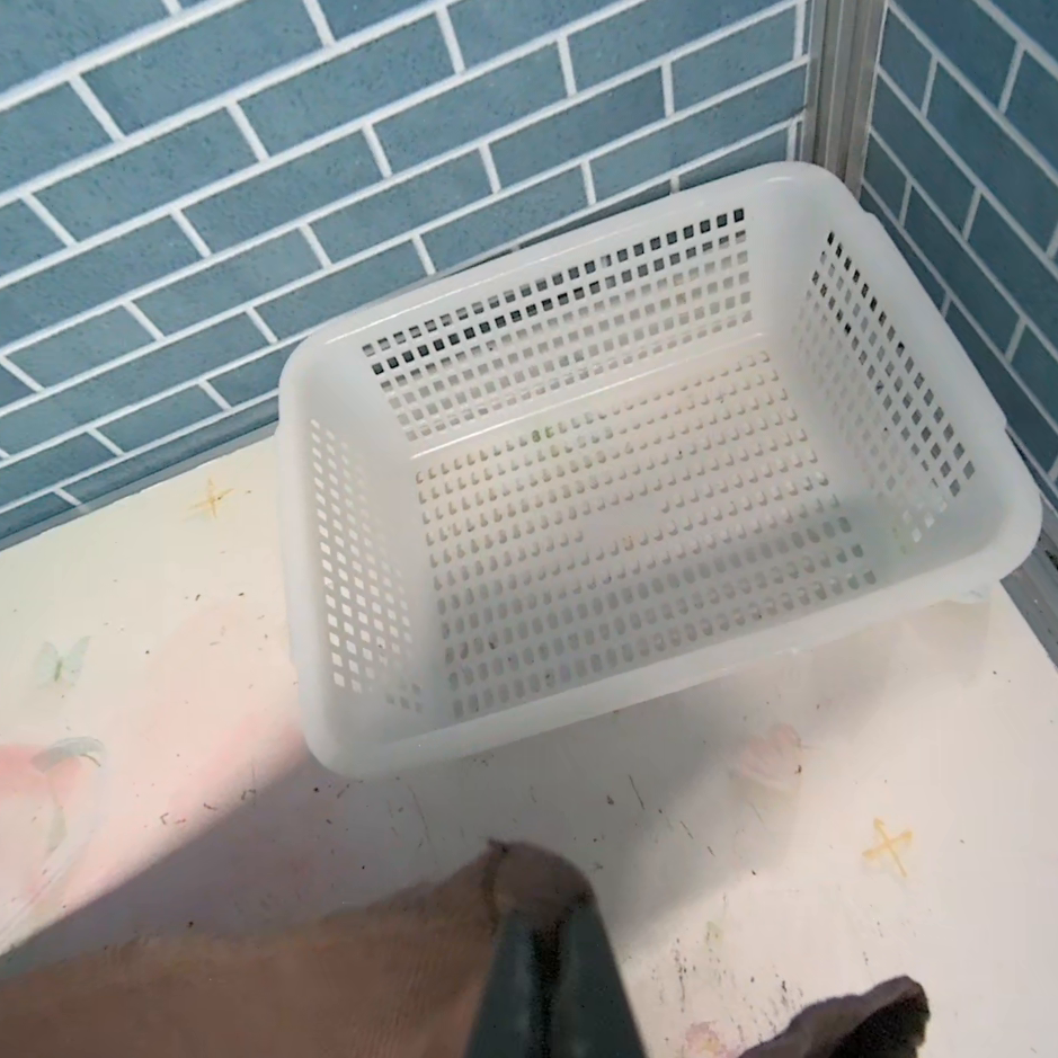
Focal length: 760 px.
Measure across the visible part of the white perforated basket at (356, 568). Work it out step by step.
Physical size ~ 35.8 cm
Edges: (284, 567), (963, 349)
Size in pixels = sqrt((963 - 284)**2 + (567 - 349)**2) = 713 px
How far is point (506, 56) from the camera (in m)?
0.448
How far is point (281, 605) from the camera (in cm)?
52.0
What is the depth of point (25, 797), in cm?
49.8
